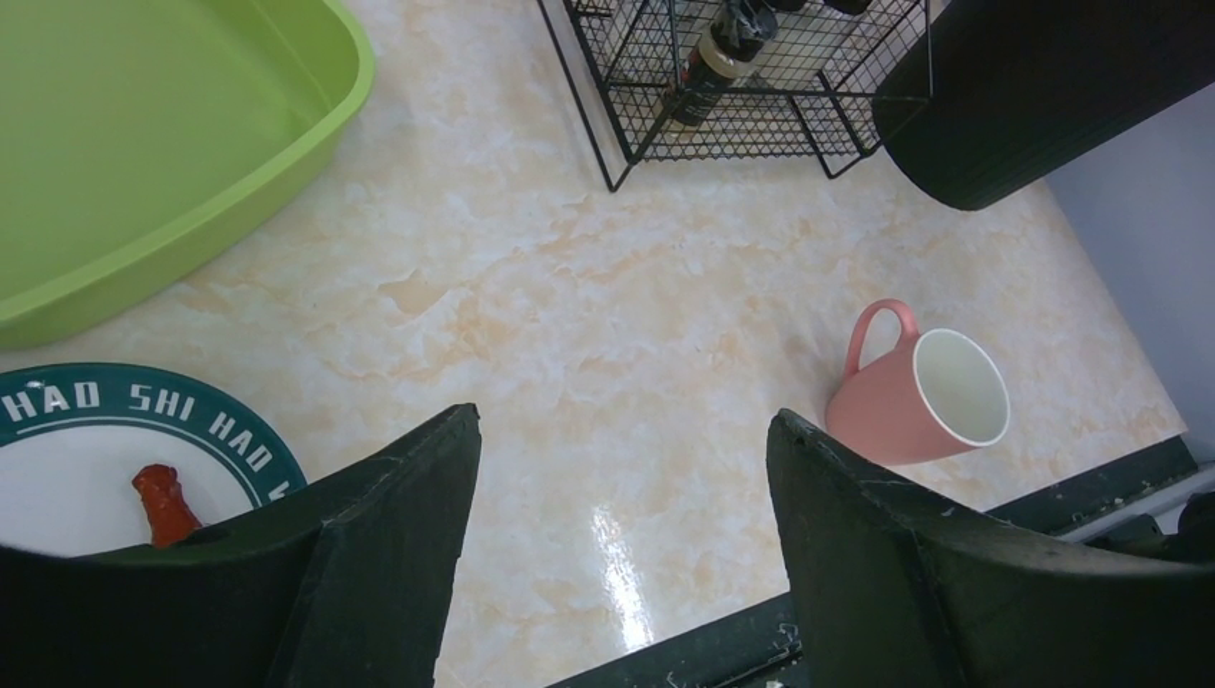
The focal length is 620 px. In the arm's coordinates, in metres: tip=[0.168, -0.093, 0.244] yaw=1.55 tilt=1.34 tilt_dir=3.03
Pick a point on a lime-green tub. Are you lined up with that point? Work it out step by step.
Lime-green tub: pixel (179, 101)
Spot straight below the gripper: (464, 551)
Offset right in the image ≈ -0.205 m
Offset up in the image ≈ 0.254 m
Image right, in the arm's axes = (cos(yaw), sin(yaw)) = (cos(1.55), sin(1.55)) = (0.021, 1.000)
Image up, in the arm's axes = (-sin(yaw), cos(yaw)) = (-1.000, 0.021)
Move = offset right * image right + offset up * image up = -0.205 * (0.021, 1.000) + 0.254 * (-1.000, 0.021) = (-0.258, -0.200) m
Goal = tip + move = (0.168, -0.093) + (-0.258, -0.200) = (-0.090, -0.293) m
Distance to move = sqrt((-0.258)^2 + (-0.200)^2) = 0.326 m
Lined up (within 0.02 m)? 0.326 >= 0.02, so no
